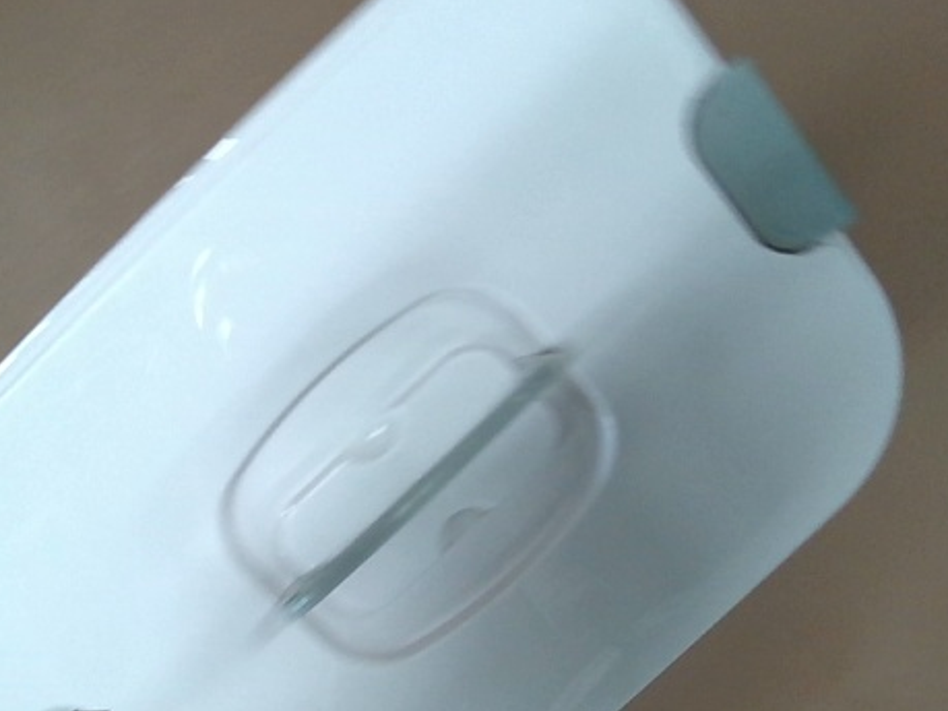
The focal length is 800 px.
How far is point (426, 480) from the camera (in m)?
0.270
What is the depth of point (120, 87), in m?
0.337
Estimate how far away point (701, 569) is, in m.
0.288
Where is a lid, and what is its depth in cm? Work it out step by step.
Position in the image: (418, 277)
Edges: (168, 194), (637, 692)
Apparent span = √((637 - 168)² + (692 - 194)²) = 684 px
Real span ≈ 23.6 cm
Depth = focal length × real span / apparent span = 800 × 23.6 / 684 = 27.6 cm
